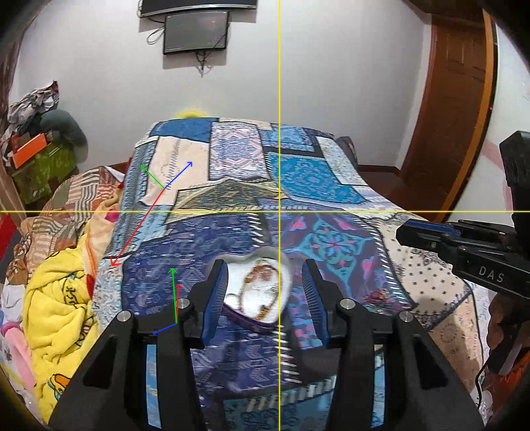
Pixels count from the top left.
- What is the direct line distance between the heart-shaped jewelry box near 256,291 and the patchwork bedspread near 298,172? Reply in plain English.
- Going straight from the heart-shaped jewelry box near 256,291 to the patchwork bedspread near 298,172 covers 45.7 cm.
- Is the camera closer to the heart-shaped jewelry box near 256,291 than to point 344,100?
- Yes.
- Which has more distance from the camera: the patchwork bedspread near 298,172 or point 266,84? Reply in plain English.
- Of point 266,84 and the patchwork bedspread near 298,172, the camera is farther from point 266,84.
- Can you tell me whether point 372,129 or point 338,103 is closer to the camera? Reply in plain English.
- When point 372,129 and point 338,103 are compared by distance to the camera, the closer is point 338,103.
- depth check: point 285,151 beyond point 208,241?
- Yes.
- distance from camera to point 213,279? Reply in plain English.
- The z-distance from the camera to point 213,279 is 9.6 cm.
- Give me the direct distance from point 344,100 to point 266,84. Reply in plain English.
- The 3D distance between point 344,100 and point 266,84 comes to 65.5 cm.
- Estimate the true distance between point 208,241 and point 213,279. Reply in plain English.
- The actual distance between point 208,241 and point 213,279 is close to 18.1 cm.
